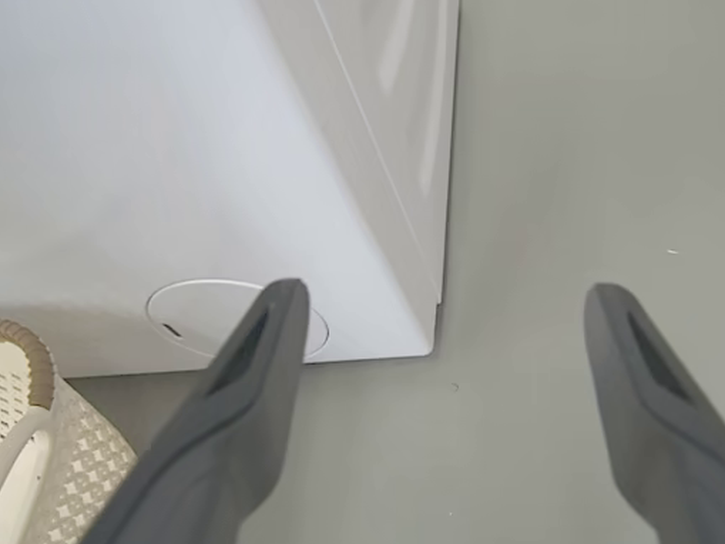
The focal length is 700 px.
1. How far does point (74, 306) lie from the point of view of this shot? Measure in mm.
It's 449 mm away.
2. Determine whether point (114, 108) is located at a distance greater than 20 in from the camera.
no
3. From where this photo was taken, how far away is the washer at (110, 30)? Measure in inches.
Roughly 9.8 in from the viewpoint.
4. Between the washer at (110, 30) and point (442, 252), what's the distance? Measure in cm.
That's roughly 28.6 cm.
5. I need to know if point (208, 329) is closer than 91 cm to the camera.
yes
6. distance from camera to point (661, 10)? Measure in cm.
Roughly 55.6 cm.
